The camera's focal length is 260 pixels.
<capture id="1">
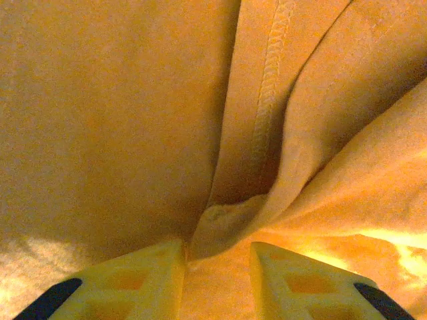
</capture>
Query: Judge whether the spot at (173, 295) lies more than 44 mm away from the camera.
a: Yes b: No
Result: a
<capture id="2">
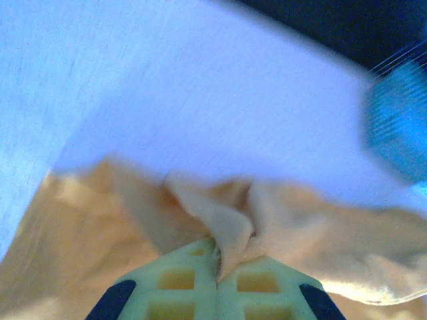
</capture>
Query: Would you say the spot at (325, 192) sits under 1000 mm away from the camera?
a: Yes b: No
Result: a
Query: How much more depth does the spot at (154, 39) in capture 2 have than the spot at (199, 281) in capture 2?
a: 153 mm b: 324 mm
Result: b
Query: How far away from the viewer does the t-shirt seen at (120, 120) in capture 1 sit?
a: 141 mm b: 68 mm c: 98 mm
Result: c
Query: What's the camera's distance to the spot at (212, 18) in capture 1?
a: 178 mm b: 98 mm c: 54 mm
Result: b
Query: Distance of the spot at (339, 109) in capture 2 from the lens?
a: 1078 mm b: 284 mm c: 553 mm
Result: c
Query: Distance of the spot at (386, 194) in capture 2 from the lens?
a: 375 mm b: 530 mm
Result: b
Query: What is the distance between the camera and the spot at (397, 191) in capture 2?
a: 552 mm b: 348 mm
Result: a
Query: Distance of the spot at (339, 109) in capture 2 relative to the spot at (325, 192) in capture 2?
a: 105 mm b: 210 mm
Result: b
